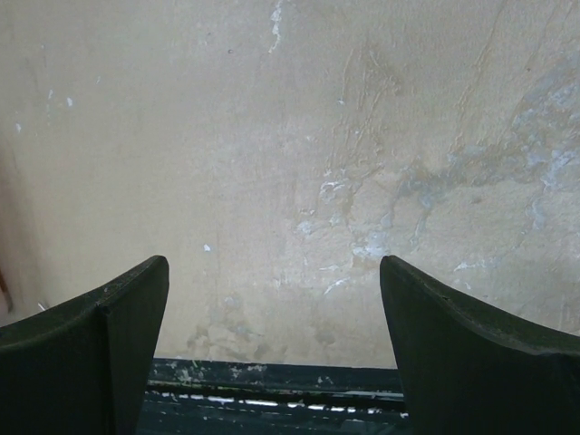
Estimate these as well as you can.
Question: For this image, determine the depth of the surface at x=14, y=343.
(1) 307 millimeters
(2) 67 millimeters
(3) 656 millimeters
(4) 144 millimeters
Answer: 2

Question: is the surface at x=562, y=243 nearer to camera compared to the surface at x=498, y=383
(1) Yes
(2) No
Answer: 2

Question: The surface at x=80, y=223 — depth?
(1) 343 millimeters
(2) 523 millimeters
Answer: 1

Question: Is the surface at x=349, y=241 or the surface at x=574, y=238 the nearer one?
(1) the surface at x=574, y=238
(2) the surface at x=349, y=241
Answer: 1

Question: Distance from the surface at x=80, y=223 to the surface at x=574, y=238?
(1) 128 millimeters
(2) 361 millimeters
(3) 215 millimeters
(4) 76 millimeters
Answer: 2

